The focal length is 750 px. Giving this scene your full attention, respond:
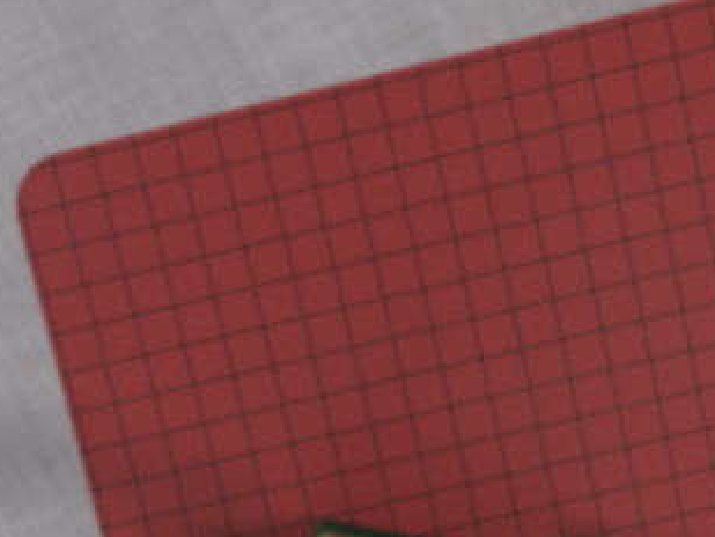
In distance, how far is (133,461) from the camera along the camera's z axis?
5.92 inches

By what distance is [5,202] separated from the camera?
0.477 ft

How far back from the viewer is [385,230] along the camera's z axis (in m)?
0.153

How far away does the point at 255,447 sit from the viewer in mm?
153

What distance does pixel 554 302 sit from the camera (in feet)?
0.516

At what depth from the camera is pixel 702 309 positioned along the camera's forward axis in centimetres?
16.1

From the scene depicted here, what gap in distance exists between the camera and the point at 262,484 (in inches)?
6.04

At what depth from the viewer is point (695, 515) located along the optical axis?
0.534ft
